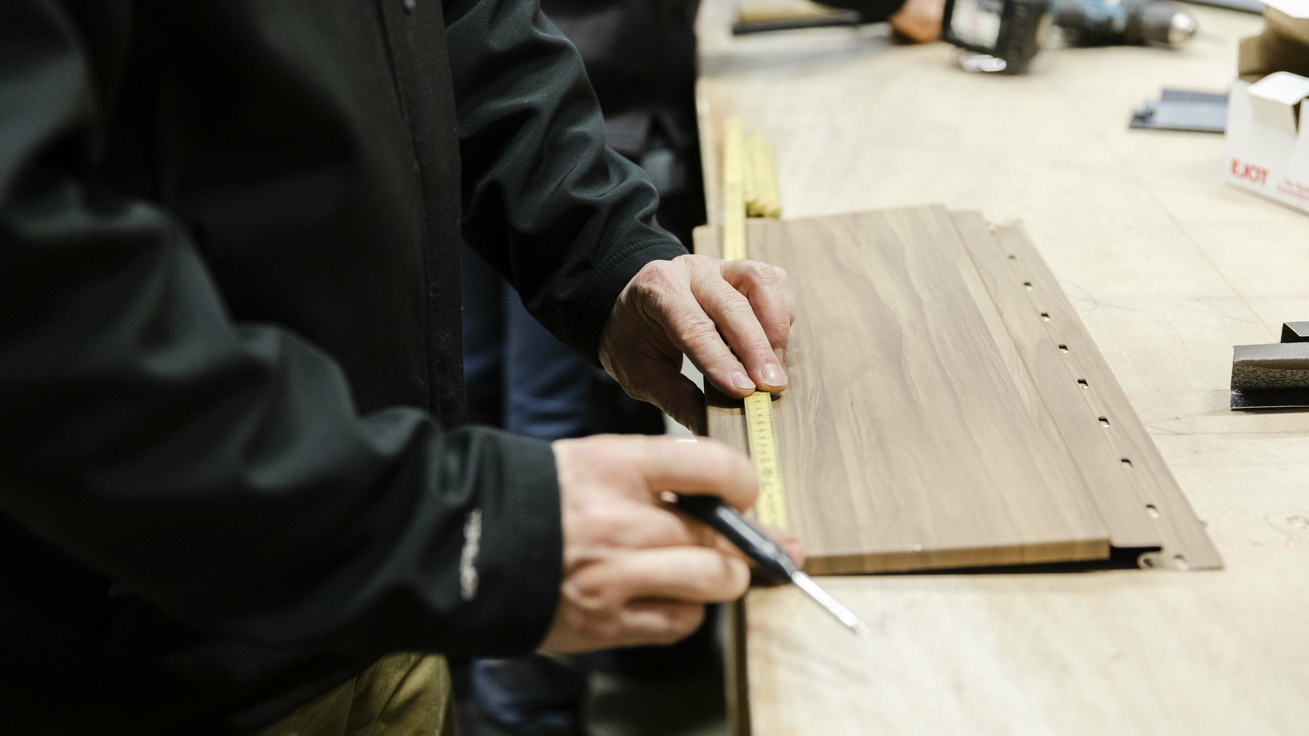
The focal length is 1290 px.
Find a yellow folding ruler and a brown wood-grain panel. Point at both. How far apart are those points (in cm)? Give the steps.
Yellow folding ruler: at (754, 401), depth ~ 94.8 cm
Brown wood-grain panel: at (910, 408), depth ~ 91.4 cm
Offset in the image plane ~ 10.8 cm
Depth offset = 94.8 - 91.4 = 3.4 cm
Total distance = sqrt(offset in the image plane**2 + depth offset**2) = sqrt(10.8**2 + 3.4**2) = 11.3 cm
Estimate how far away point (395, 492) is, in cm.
68.7
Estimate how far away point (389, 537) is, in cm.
68.3
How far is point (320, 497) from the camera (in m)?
0.663
